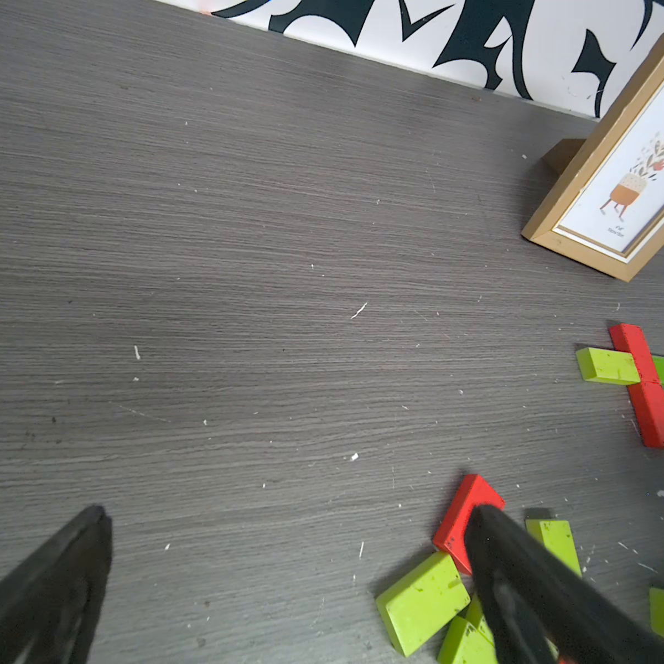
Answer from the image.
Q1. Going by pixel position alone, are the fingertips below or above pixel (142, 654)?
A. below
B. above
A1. B

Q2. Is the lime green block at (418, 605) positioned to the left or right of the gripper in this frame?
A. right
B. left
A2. A

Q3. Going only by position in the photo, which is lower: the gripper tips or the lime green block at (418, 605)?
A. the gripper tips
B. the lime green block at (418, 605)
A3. B

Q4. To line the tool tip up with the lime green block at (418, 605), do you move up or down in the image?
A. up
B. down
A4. B

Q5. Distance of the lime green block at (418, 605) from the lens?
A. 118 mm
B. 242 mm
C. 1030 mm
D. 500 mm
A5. B

